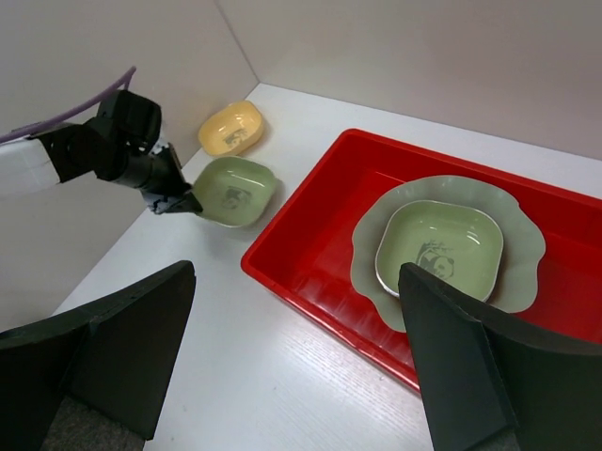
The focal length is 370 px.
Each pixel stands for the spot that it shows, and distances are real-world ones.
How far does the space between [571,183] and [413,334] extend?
512mm

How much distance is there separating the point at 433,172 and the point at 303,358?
323 millimetres

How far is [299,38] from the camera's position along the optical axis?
69.0 cm

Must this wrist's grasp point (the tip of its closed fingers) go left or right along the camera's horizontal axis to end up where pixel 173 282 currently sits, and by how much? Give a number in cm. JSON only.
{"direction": "left", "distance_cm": 4.1}

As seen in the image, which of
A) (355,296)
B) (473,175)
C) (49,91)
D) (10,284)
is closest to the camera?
(473,175)

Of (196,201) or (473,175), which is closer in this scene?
(473,175)

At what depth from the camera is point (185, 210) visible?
2.051ft

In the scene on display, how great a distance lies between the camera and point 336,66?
2.271 feet

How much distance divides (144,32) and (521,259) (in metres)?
0.72

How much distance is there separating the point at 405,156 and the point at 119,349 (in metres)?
0.52

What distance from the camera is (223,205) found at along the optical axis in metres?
0.68

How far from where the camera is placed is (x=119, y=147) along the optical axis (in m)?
0.47

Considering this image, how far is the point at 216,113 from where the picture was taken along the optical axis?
855 mm

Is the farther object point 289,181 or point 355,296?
point 289,181

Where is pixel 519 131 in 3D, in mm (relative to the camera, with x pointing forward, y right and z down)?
(554, 319, -139)

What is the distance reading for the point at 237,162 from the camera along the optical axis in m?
0.70

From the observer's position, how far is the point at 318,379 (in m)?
0.49

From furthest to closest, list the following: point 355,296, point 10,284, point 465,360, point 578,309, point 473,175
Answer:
point 10,284
point 355,296
point 473,175
point 578,309
point 465,360

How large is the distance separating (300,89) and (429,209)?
0.46 meters

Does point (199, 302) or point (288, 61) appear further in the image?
point (288, 61)

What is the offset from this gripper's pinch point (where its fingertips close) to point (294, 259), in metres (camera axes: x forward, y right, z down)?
(0.440, -0.017, 0.040)

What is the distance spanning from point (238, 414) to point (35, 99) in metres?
0.58

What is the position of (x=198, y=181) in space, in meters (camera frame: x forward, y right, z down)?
(0.672, -0.201, -0.075)

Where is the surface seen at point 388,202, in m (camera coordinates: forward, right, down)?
(0.520, 0.111, -0.029)

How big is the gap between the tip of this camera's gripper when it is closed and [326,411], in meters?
0.38

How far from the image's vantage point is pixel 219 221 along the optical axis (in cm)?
65.8

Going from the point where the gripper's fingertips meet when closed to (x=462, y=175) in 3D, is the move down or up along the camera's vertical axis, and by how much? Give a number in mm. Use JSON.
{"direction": "up", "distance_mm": 84}
